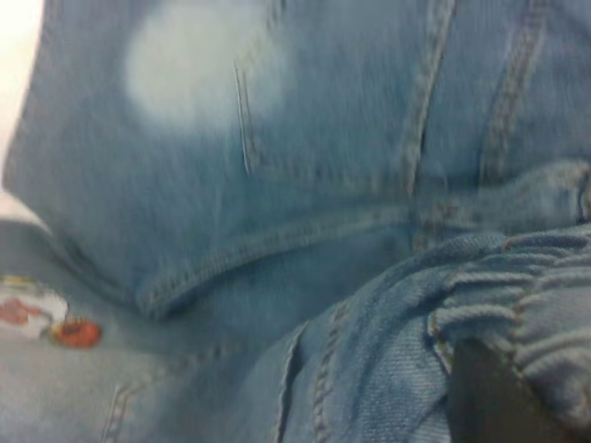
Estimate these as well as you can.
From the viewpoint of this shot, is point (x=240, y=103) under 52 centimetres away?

yes

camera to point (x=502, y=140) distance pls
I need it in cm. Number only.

24.6

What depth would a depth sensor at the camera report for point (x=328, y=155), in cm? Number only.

29.7

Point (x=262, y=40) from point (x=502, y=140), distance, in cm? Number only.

15.6

